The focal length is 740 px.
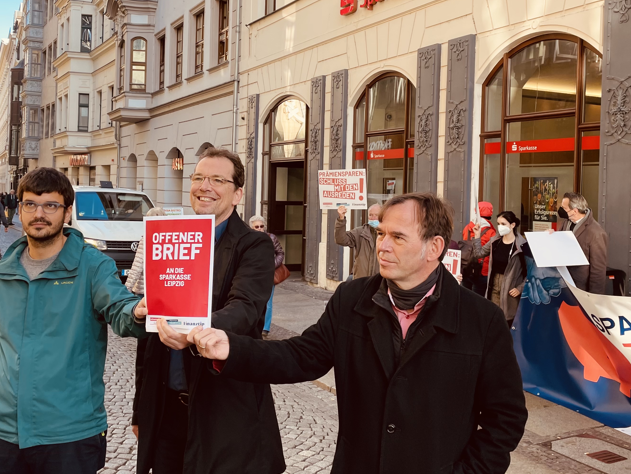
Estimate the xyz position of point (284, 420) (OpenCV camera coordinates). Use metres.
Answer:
(-0.26, 1.52, 6.22)

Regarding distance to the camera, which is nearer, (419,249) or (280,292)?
(419,249)

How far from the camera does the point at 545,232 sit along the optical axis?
266 inches

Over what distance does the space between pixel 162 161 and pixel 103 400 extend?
21.8m

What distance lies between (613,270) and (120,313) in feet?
20.6

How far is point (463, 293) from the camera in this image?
243cm

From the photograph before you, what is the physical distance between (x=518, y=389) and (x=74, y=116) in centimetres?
3759

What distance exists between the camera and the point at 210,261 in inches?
96.7

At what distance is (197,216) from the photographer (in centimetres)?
255

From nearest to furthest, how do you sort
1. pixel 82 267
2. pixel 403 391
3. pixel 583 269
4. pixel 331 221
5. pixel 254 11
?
pixel 403 391
pixel 82 267
pixel 583 269
pixel 331 221
pixel 254 11

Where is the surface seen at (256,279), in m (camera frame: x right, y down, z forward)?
(-0.23, 0.16, 2.83)

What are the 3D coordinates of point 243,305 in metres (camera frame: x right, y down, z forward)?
(-0.27, 0.25, 2.75)

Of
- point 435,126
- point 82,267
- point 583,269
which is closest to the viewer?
point 82,267

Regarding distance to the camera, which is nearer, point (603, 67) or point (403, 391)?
point (403, 391)

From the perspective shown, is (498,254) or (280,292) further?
(280,292)

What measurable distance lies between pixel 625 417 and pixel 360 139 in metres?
8.34

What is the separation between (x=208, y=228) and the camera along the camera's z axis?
2509 mm

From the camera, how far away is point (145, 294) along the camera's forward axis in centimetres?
254

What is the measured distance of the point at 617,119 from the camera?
25.7ft

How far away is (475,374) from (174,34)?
22766 mm

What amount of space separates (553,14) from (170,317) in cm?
779

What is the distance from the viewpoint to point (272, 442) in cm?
283

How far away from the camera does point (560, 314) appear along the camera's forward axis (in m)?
6.26
